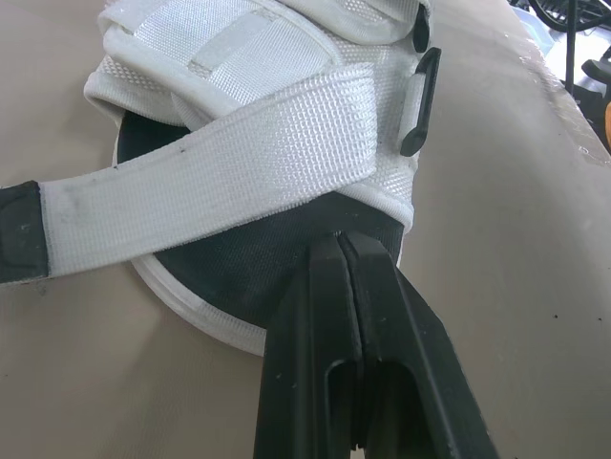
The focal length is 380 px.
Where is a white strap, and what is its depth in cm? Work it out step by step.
Position in the image: (302, 142)
Edge pixels: (47, 242), (375, 113)
Size in pixels = sqrt((375 - 47)**2 + (242 - 113)**2) = 352 px
Real size ~ 8.5 cm
Depth = focal length * real size / size in pixels = 380 * 8.5 / 352 = 9.2 cm
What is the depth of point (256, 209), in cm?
8.5
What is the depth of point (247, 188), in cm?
8.5
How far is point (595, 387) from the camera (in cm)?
12.1
